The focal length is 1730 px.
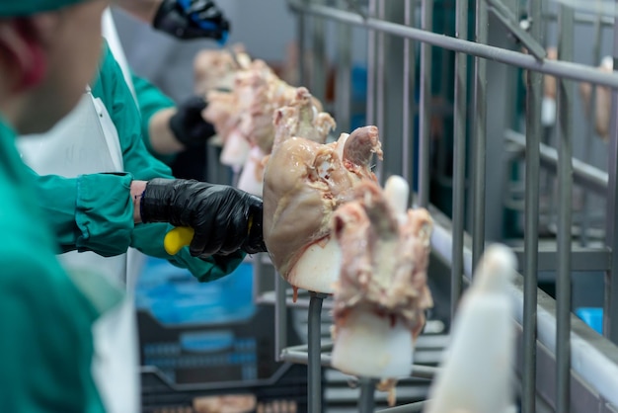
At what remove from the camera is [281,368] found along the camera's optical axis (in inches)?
219

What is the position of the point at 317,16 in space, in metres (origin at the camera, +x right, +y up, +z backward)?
(0.03, 0.76, -6.96)

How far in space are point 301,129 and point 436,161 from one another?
19.9 feet

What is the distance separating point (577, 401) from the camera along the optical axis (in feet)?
10.0

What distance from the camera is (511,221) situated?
846cm

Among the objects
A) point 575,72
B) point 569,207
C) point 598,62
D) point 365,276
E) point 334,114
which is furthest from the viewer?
point 334,114

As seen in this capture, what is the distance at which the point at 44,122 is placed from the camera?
180 centimetres

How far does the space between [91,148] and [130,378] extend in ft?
6.24

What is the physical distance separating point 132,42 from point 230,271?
5756 mm

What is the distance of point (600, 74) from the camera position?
2446 mm

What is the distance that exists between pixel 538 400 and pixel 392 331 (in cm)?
164

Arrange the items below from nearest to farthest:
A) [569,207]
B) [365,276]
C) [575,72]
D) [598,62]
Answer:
[365,276] → [575,72] → [569,207] → [598,62]

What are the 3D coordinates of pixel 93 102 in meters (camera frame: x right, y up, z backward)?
(-0.47, 0.23, -3.75)

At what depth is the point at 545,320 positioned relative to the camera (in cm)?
335

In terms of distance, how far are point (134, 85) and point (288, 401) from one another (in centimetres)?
113

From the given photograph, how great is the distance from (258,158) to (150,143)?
163 centimetres

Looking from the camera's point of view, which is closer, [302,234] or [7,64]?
[7,64]

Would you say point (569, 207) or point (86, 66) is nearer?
point (86, 66)

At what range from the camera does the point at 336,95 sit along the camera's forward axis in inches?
318

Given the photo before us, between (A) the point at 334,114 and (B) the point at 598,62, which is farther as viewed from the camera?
(A) the point at 334,114

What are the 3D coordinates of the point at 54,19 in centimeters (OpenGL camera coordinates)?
(-24, 18, -167)

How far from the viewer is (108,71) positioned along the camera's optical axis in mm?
4010

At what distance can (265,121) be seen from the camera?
4.57 metres
